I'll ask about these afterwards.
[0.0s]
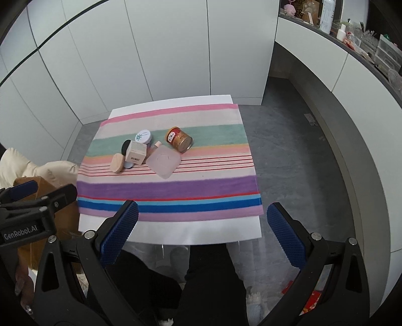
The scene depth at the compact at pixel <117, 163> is 43.7 cm.
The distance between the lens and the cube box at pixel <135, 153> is 41.1 cm.
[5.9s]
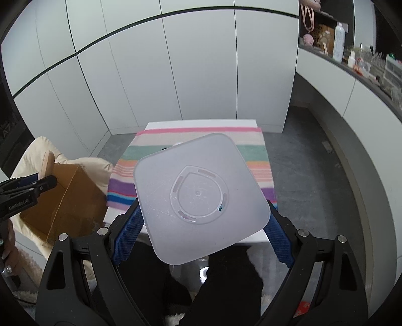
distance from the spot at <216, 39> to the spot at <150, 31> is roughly 46.3 cm
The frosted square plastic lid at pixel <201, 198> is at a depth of 9.9 cm.
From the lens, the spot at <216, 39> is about 78.9 cm away.
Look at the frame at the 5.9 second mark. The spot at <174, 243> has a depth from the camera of 8.6 cm.
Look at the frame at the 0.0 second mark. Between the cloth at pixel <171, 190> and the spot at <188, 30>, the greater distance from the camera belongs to the spot at <188, 30>.
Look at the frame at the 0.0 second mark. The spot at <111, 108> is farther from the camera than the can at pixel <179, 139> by 75.4 cm.
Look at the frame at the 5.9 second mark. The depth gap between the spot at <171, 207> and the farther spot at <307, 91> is 131.7 cm.
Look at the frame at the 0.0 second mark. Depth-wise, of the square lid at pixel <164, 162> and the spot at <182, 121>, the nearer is the square lid at pixel <164, 162>.
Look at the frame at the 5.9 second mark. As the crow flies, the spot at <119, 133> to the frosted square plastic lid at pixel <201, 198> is 175.0 cm.
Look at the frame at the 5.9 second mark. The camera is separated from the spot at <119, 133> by 155.3 cm.
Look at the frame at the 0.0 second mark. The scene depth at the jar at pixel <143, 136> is 47.1 cm.
